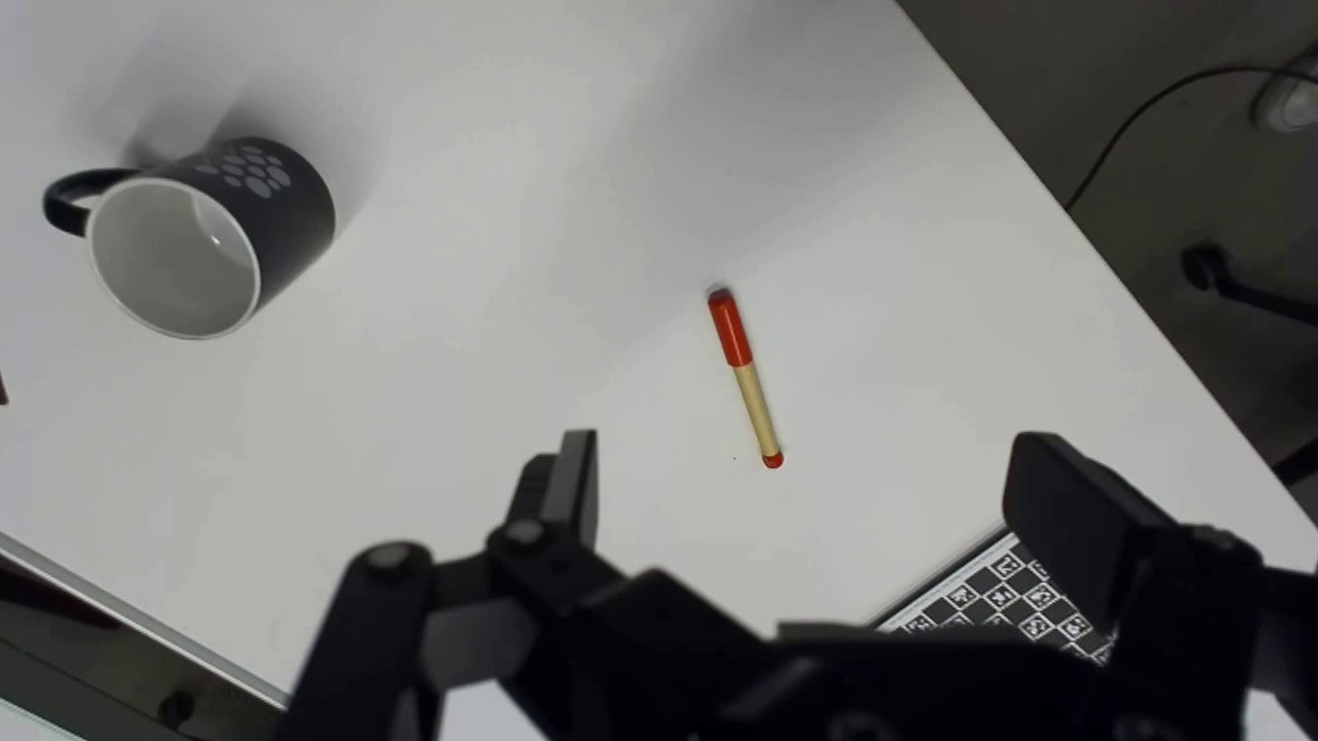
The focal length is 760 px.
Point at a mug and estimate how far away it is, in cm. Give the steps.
Position in the image: (293, 212)
Edge pixels: (178, 160), (217, 337)
Apparent size = √((217 - 178)² + (337 - 160)²) = 181 px
Actual size ≈ 8.6 cm
Distance = focal length × actual size / apparent size = 760 × 8.6 / 181 = 36.1 cm
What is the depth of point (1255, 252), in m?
1.266
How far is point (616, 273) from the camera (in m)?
0.459
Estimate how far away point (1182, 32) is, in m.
1.108
